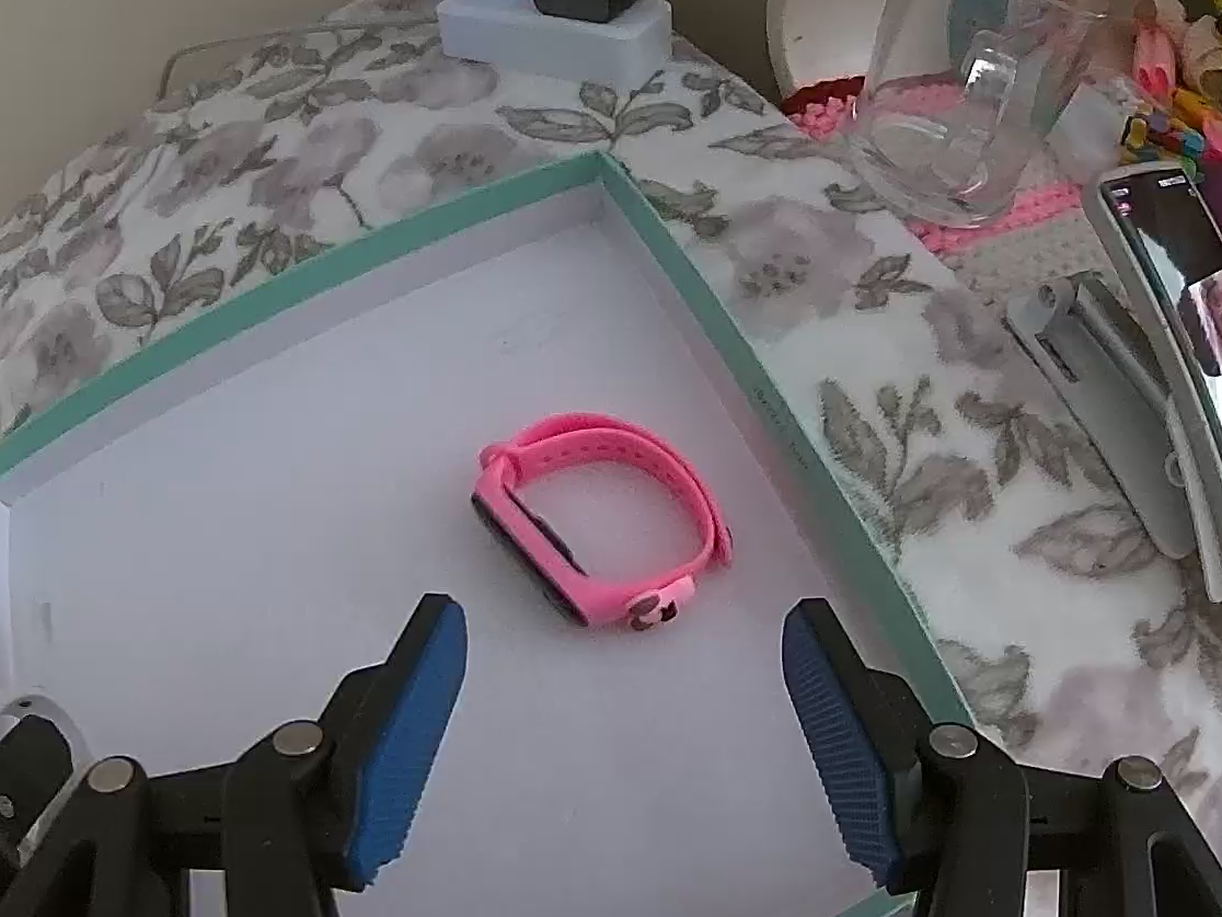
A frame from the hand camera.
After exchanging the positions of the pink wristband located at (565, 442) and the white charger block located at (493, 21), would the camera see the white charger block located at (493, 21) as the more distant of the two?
No.
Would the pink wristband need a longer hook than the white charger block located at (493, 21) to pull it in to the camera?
No.
